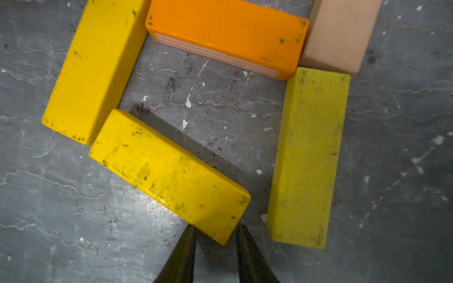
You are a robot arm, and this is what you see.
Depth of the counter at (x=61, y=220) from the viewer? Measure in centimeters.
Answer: Around 10.4 centimeters.
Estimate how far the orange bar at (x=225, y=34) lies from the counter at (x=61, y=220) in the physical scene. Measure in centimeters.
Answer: Around 14.9 centimeters.
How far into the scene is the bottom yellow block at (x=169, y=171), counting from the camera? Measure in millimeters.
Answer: Around 84 millimeters.
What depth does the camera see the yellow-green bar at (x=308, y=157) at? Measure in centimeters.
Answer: Around 8.5 centimeters.
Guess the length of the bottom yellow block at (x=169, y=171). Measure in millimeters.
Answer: Around 87 millimeters.
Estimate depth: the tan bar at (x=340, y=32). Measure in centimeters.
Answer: Around 8.5 centimeters.
